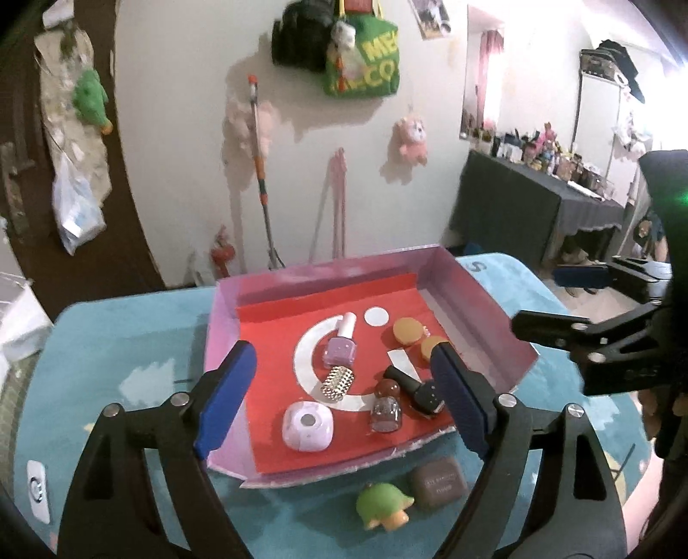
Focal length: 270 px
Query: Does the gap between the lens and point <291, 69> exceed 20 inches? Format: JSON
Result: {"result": true}
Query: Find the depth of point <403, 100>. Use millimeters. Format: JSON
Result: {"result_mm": 1065}
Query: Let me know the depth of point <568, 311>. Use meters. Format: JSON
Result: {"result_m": 0.345}
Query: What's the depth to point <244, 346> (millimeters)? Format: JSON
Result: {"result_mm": 109}
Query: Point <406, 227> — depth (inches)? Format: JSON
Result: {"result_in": 60.2}
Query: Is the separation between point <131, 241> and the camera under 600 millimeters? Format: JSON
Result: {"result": false}
